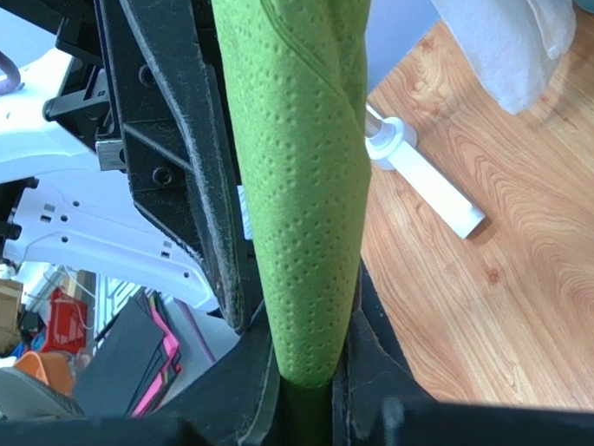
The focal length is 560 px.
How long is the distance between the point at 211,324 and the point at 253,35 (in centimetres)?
78.1

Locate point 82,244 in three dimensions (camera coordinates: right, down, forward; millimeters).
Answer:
(-185, 19, 487)

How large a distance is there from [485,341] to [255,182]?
44.8cm

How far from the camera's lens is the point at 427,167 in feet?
1.943

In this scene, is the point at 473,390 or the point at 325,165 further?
the point at 473,390

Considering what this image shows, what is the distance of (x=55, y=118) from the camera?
0.298 meters

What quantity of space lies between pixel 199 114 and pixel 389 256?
49.9 centimetres

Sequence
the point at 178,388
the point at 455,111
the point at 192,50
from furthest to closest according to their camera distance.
the point at 178,388 → the point at 455,111 → the point at 192,50

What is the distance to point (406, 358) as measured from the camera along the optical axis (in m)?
0.536

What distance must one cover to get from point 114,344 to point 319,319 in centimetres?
96.6

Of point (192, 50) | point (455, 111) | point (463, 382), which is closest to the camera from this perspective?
point (192, 50)

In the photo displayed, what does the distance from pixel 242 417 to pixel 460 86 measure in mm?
618

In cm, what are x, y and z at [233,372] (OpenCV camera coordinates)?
(-1.1, 2.6, 9.4)

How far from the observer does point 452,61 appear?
66.1 centimetres

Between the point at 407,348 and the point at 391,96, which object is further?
the point at 391,96

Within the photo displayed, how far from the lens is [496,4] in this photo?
1.421 ft

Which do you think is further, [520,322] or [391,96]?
[391,96]

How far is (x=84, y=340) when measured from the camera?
326.7 cm

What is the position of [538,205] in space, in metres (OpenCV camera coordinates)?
(0.216, -0.016, 0.496)

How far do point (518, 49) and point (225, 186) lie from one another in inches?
16.28

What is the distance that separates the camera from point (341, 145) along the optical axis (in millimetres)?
79

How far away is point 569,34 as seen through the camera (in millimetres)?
475

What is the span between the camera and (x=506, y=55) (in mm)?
468
